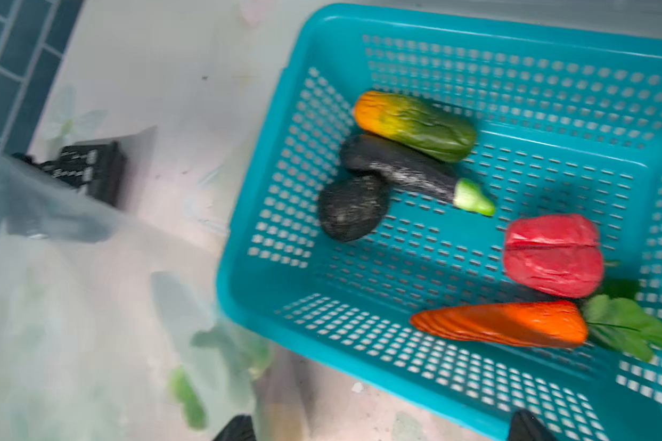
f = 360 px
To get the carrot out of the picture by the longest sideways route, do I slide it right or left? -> left
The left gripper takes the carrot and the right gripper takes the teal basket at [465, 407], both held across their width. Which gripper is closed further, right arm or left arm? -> left arm
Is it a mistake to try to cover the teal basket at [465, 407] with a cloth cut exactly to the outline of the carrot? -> yes
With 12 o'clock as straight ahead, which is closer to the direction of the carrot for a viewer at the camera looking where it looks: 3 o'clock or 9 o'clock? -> 3 o'clock
